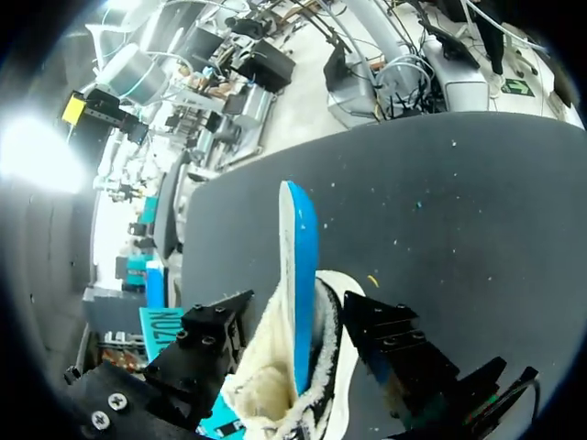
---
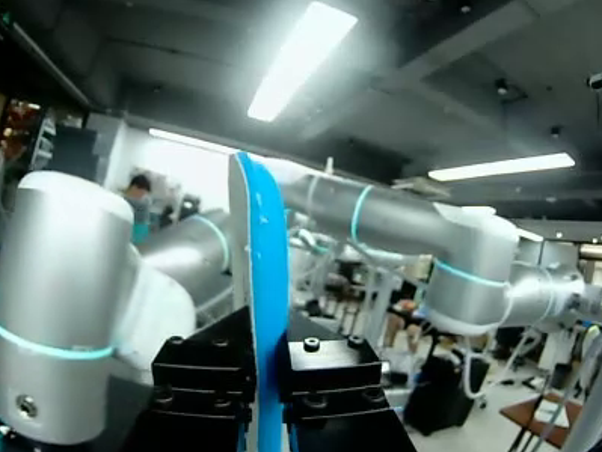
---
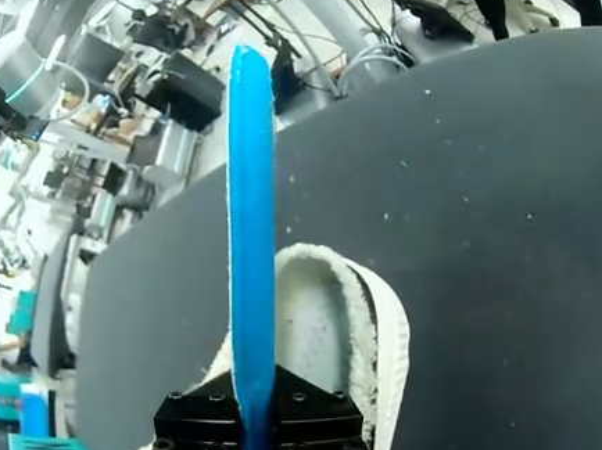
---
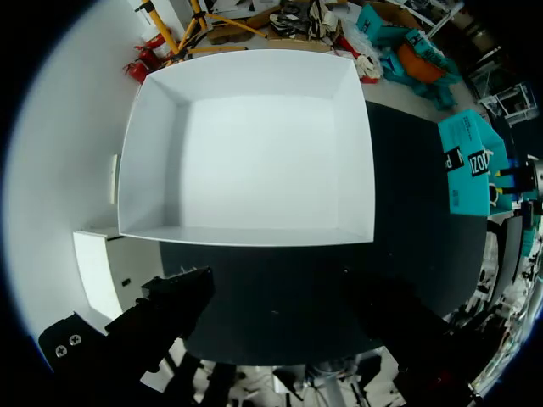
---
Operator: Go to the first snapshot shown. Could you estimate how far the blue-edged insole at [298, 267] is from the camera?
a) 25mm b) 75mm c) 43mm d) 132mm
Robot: b
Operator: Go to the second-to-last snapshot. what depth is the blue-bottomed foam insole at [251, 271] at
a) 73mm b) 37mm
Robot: a
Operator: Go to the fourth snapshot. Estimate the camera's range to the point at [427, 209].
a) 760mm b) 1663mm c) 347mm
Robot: c
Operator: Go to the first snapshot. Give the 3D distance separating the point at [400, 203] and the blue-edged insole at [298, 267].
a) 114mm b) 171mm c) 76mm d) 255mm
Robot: a
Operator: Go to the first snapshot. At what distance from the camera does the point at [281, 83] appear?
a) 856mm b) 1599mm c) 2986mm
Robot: b
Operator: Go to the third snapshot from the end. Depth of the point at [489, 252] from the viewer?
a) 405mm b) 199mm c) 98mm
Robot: a
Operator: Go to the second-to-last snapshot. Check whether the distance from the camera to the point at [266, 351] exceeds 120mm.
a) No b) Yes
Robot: a
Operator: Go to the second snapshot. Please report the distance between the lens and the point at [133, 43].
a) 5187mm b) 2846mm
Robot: b
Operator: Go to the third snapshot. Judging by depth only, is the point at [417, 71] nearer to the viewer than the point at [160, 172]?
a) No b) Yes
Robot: b
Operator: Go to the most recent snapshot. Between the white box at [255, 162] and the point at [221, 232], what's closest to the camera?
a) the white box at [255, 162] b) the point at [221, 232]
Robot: b
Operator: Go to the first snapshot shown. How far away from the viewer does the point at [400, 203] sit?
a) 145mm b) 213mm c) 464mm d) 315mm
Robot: a
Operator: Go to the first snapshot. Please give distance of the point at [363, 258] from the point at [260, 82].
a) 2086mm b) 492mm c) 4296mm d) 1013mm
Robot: a
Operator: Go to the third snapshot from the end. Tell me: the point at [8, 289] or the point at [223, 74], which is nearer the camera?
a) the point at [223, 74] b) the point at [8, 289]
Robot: b
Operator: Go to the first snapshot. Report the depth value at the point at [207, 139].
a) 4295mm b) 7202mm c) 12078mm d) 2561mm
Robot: d
